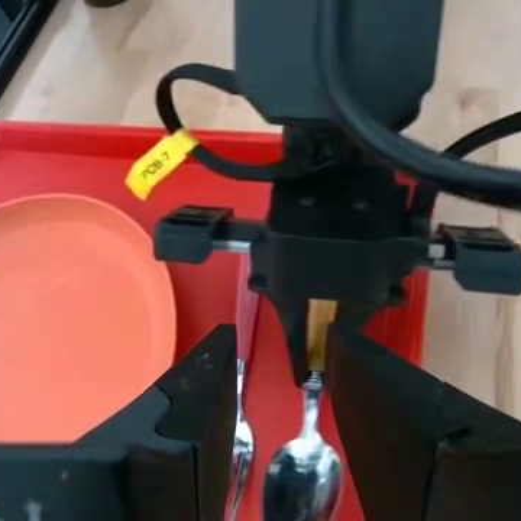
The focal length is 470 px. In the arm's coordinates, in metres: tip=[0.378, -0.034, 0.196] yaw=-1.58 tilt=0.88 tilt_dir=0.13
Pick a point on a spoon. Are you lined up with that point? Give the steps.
Spoon: at (304, 469)
Where the gripper would land if lowered vertically: (313, 455)
Offset right in the image ≈ -0.006 m
Offset up in the image ≈ -0.007 m
Image right, in the arm's axes = (cos(yaw), sin(yaw)) = (cos(-1.58), sin(-1.58)) = (-0.009, -1.000)
Image up, in the arm's axes = (-sin(yaw), cos(yaw)) = (1.000, -0.009)
Move = offset right × image right + offset up × image up = -0.006 × (-0.009, -1.000) + (-0.007) × (1.000, -0.009) = (-0.007, 0.006) m
New position = tip + move = (0.378, -0.034) + (-0.007, 0.006) = (0.371, -0.028) m
Length of the move = √((-0.007)² + 0.006²) = 0.009 m
Lined up (within 0.02 m)? 0.009 < 0.02, so yes
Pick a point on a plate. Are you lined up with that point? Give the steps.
Plate: at (19, 339)
Where the gripper would land if lowered vertically: (313, 455)
Offset right in the image ≈ -0.222 m
Offset up in the image ≈ 0.095 m
Image right, in the arm's axes = (cos(yaw), sin(yaw)) = (cos(-1.58), sin(-1.58)) = (-0.009, -1.000)
Image up, in the arm's axes = (-sin(yaw), cos(yaw)) = (1.000, -0.009)
Move = offset right × image right + offset up × image up = -0.222 × (-0.009, -1.000) + 0.095 × (1.000, -0.009) = (0.097, 0.221) m
New position = tip + move = (0.378, -0.034) + (0.097, 0.221) = (0.475, 0.187) m
Length of the move = √(0.097² + 0.221²) = 0.241 m
Lined up (within 0.02 m)? 0.241 ≥ 0.02, so no
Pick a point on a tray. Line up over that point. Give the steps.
Tray: at (9, 161)
Where the gripper would land if lowered vertically: (313, 455)
Offset right in the image ≈ -0.274 m
Offset up in the image ≈ 0.279 m
Image right, in the arm's axes = (cos(yaw), sin(yaw)) = (cos(-1.58), sin(-1.58)) = (-0.009, -1.000)
Image up, in the arm's axes = (-sin(yaw), cos(yaw)) = (1.000, -0.009)
Move = offset right × image right + offset up × image up = -0.274 × (-0.009, -1.000) + 0.279 × (1.000, -0.009) = (0.281, 0.271) m
New position = tip + move = (0.378, -0.034) + (0.281, 0.271) = (0.659, 0.237) m
Length of the move = √(0.281² + 0.271²) = 0.390 m
Lined up already (within 0.02 m)? 0.390 ≥ 0.02, so no
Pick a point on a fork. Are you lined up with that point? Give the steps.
Fork: at (246, 330)
Where the gripper would land if lowered vertically: (313, 455)
Offset right in the image ≈ -0.040 m
Offset up in the image ≈ 0.086 m
Image right, in the arm's axes = (cos(yaw), sin(yaw)) = (cos(-1.58), sin(-1.58)) = (-0.009, -1.000)
Image up, in the arm's axes = (-sin(yaw), cos(yaw)) = (1.000, -0.009)
Move = offset right × image right + offset up × image up = -0.040 × (-0.009, -1.000) + 0.086 × (1.000, -0.009) = (0.086, 0.039) m
New position = tip + move = (0.378, -0.034) + (0.086, 0.039) = (0.464, 0.005) m
Length of the move = √(0.086² + 0.039²) = 0.094 m
Lined up (within 0.02 m)? 0.094 ≥ 0.02, so no
